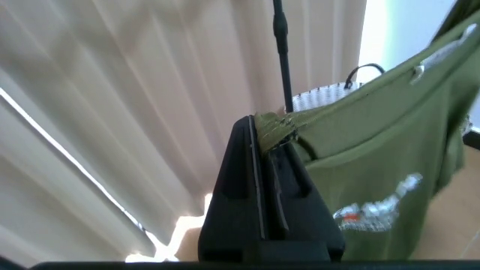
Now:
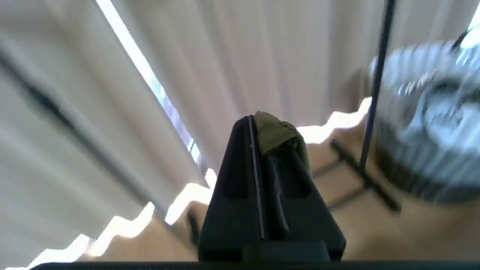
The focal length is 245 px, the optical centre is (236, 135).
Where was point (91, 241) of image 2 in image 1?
out of view
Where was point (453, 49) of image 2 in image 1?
[347, 83]
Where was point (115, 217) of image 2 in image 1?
out of view
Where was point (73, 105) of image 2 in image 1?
out of view
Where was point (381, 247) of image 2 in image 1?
out of view
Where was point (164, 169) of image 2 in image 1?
[101, 244]
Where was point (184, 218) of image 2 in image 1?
out of view
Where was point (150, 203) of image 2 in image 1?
out of view
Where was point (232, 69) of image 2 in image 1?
[157, 128]
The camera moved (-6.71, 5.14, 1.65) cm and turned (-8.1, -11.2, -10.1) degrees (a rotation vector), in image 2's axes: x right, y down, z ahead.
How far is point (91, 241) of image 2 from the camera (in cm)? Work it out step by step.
Match in image 1: out of view, so can't triangulate
Depth by eye ≈ 109.5 cm
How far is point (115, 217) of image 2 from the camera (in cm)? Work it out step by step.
Match in image 1: out of view, so can't triangulate
Depth by eye ≈ 108.9 cm
